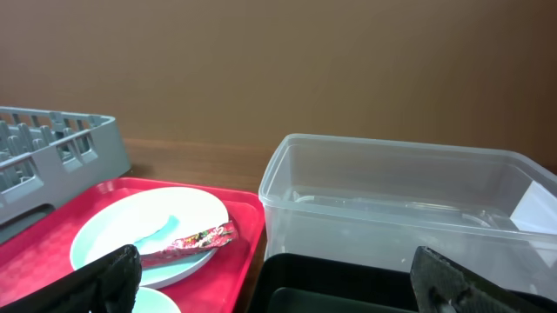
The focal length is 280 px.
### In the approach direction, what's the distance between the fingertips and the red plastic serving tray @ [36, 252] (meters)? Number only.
0.190

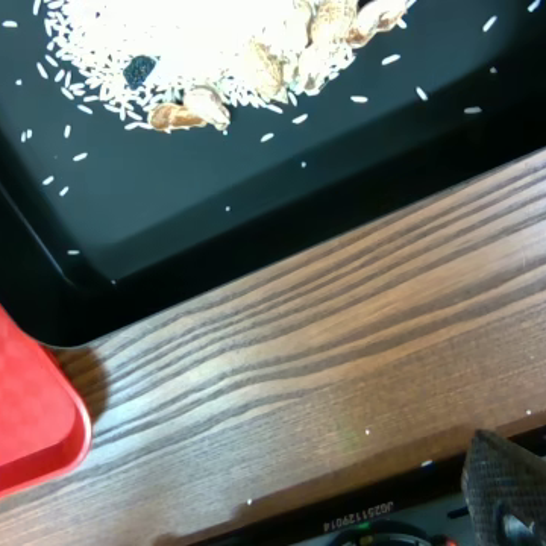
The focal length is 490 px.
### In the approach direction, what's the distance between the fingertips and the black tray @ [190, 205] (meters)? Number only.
0.154

